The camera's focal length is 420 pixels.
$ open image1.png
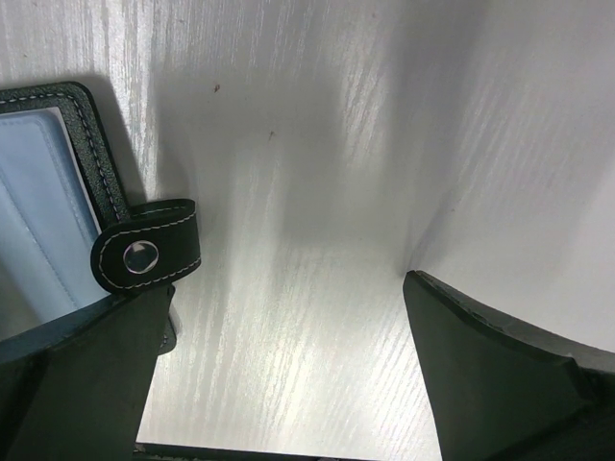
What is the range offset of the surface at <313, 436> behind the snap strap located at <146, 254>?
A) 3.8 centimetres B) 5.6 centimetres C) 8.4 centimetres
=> C
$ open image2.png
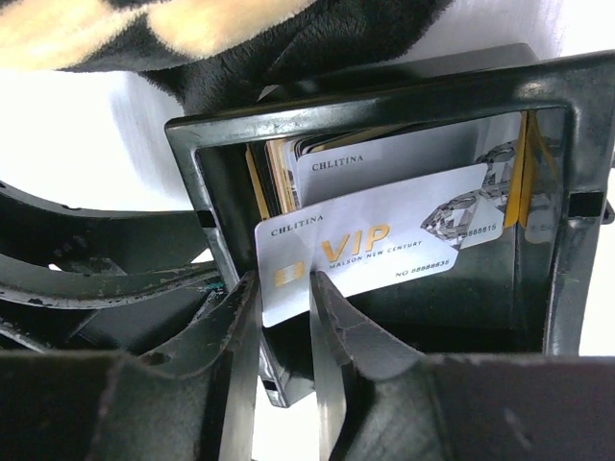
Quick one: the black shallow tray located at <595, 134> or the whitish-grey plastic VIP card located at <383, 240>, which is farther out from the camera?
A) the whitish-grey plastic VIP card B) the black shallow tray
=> A
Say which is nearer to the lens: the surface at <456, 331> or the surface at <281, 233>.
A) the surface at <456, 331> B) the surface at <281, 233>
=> B
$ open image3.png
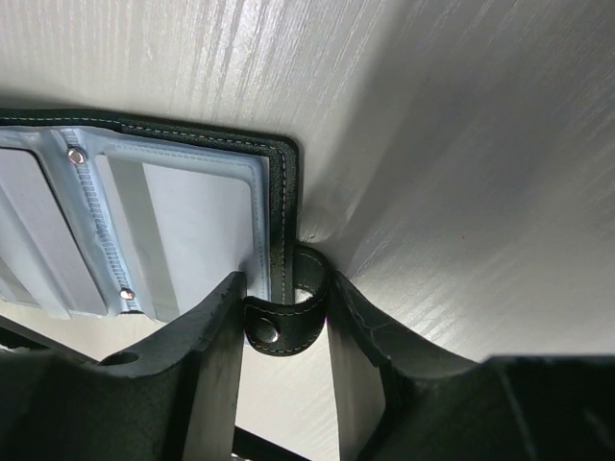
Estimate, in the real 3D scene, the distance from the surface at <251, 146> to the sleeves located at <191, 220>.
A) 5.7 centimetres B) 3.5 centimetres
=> B
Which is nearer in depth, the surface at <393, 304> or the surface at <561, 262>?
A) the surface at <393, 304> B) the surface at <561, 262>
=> B
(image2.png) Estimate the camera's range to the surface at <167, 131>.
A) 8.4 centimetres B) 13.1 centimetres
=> B
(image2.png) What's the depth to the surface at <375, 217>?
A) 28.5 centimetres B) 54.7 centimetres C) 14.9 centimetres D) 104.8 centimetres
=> C
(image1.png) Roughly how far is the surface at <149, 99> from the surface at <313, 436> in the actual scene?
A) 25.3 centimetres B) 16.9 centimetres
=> B
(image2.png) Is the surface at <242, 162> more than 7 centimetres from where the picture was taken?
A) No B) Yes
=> B
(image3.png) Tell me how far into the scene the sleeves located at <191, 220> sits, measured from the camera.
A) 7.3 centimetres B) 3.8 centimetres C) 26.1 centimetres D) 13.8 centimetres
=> D
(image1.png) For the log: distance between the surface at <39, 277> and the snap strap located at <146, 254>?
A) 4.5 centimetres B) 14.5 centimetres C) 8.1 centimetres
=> A
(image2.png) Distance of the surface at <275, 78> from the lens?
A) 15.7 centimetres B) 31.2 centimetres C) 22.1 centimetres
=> A
